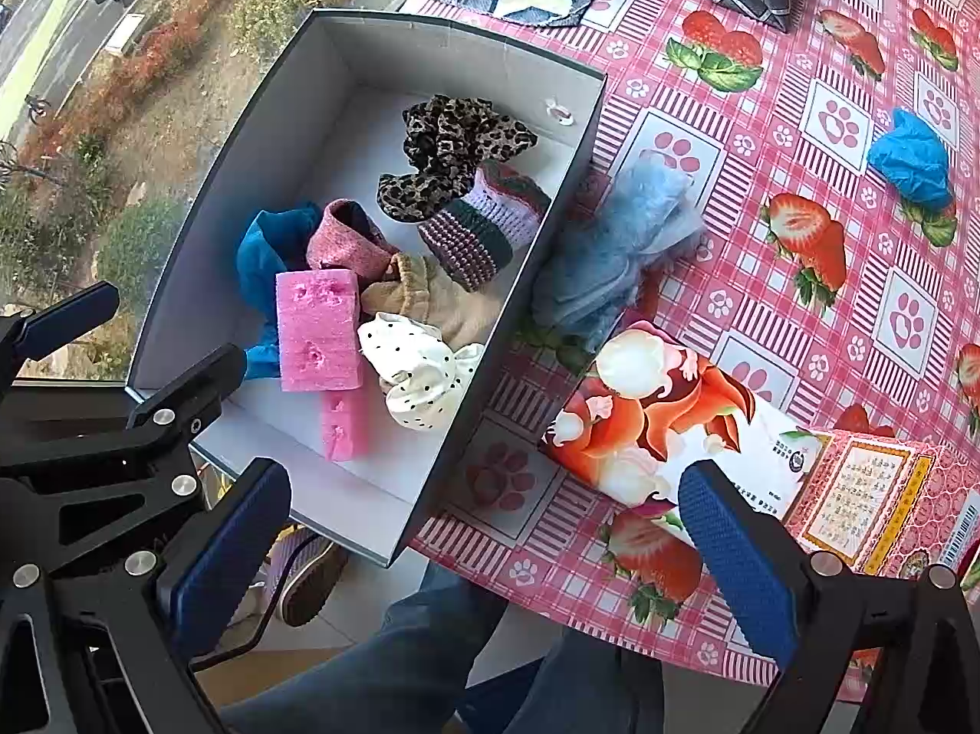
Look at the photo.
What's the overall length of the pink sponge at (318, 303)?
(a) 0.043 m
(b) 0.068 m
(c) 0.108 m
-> (b) 0.068 m
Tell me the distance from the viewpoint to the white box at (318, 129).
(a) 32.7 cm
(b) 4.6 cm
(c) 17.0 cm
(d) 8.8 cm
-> (a) 32.7 cm
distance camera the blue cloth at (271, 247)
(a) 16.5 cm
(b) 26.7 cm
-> (b) 26.7 cm
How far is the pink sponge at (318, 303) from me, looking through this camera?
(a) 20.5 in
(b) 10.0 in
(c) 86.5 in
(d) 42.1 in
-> (b) 10.0 in
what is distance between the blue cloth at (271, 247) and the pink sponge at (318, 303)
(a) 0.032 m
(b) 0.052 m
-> (b) 0.052 m
